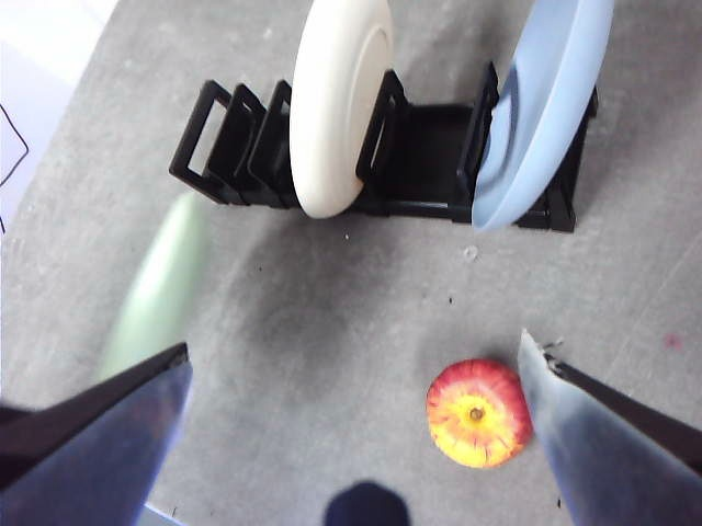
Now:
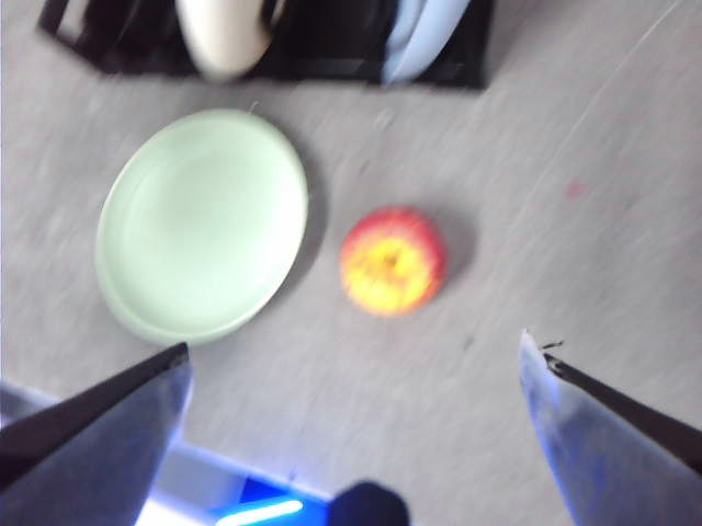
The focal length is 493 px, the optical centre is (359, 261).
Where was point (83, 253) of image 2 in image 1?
[191, 367]
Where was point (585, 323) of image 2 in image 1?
hidden
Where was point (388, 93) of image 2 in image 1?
[474, 229]
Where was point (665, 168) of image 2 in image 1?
out of view
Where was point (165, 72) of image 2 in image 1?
[269, 206]
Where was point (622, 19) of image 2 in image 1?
out of view
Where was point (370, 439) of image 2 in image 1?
out of view
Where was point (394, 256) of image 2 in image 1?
[481, 410]
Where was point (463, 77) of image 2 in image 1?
[549, 220]
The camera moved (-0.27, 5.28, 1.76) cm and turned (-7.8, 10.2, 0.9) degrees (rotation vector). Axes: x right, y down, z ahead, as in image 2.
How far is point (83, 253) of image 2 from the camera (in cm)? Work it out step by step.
Same point in image 1: (191, 367)
Lens distortion: small
Without the rotation = (191, 367) rotated by (7.8, -10.2, -0.9) degrees = (92, 307)
Shift in y = 307 − 253 = 54 px
Pixels from centre = 307 − 261 = 46 px
Depth = (focal length × move down − pixels from centre × move ahead) ÷ shift = (493 × 5.28 − 46 × 1.76) ÷ 54 = (2603.04 − 80.96) ÷ 54 = 2522.08 ÷ 54 = 46.7 cm
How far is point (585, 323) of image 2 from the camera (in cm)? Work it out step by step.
Same point in image 1: hidden, so can't triangulate
Depth ≈ 32.5 cm
